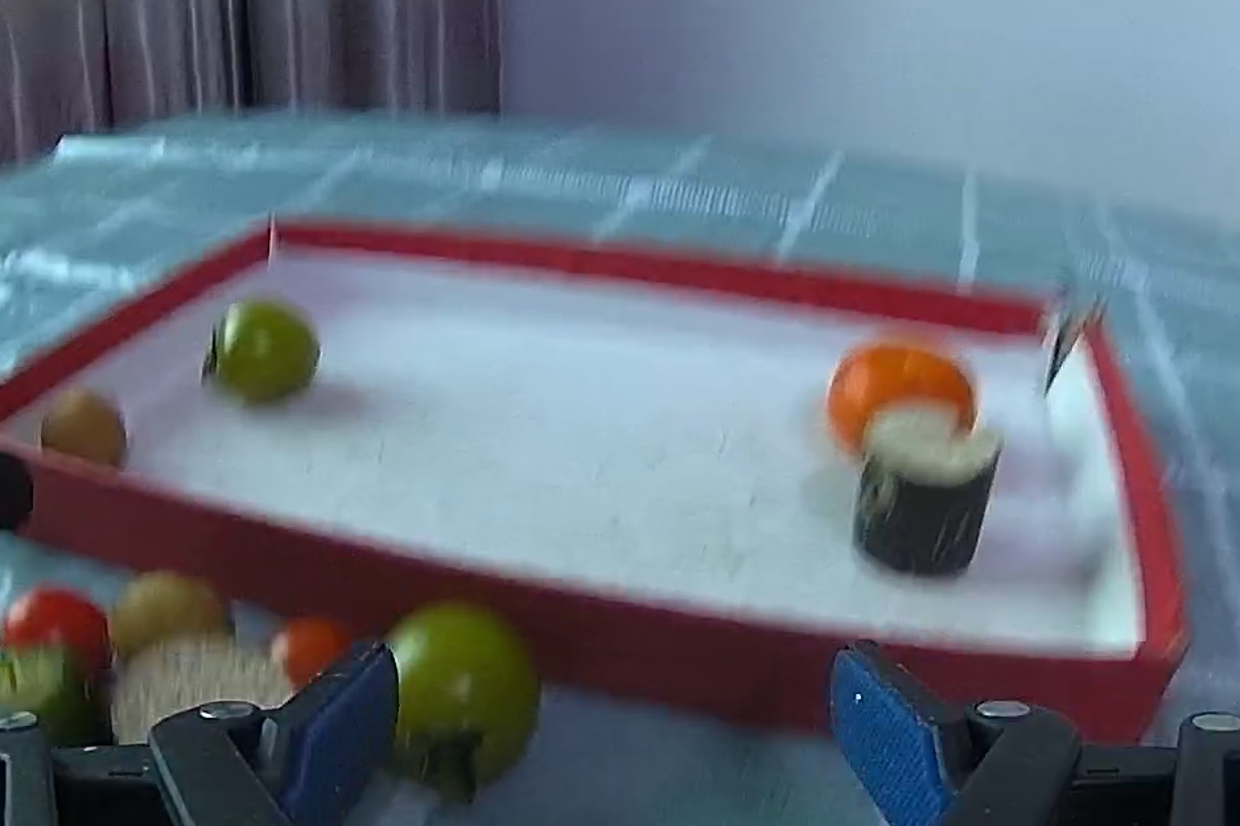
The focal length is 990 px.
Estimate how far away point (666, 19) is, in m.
1.26
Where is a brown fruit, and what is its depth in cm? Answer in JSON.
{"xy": [82, 425], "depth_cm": 26.3}
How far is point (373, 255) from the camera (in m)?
0.39
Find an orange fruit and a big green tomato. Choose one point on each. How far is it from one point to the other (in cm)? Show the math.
Orange fruit: at (898, 379), depth ≈ 28.1 cm
Big green tomato: at (462, 706), depth ≈ 17.2 cm
Offset across the image ≈ 12.7 cm
Depth offset = 28.1 - 17.2 = 10.9 cm
Distance = sqrt(offset across the image^2 + depth offset^2) = sqrt(12.7^2 + 10.9^2) = 16.7 cm
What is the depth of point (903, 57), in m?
1.10
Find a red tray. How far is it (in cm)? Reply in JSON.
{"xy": [495, 581], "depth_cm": 20.0}
